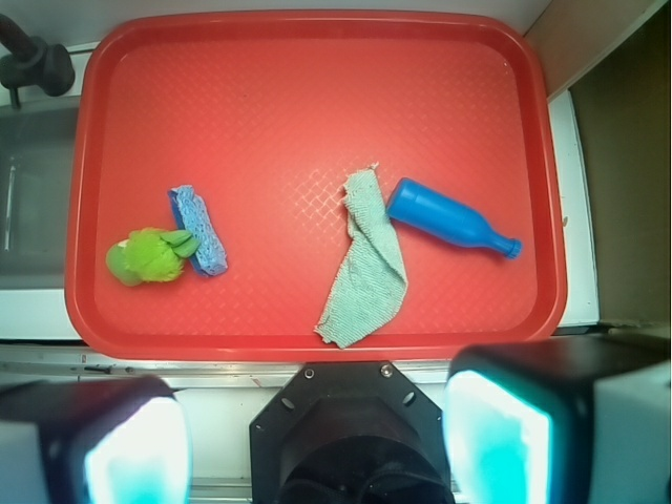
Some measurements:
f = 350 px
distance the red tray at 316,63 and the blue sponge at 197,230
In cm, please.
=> 18.0
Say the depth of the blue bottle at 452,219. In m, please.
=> 0.268
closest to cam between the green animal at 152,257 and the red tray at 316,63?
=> green animal
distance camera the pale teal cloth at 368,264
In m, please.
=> 0.277
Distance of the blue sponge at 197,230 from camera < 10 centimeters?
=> no
